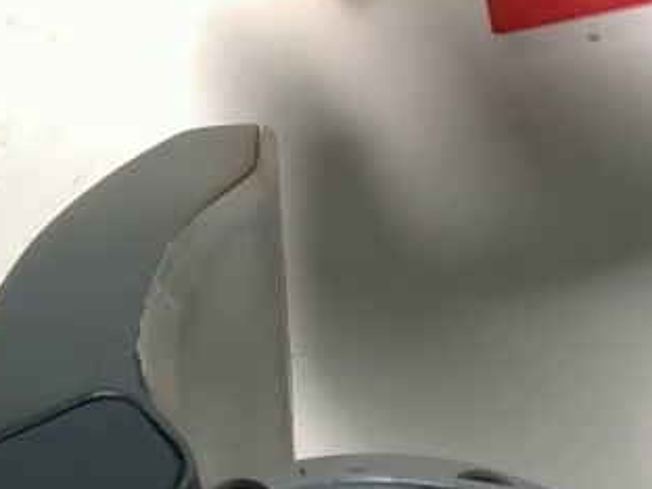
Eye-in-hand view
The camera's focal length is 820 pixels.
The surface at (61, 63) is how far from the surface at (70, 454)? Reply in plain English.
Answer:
Approximately 6.9 in.
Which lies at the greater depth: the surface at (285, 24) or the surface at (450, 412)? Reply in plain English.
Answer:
The surface at (450, 412) is the more distant one.
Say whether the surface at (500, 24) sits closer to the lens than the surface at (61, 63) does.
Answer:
Yes.
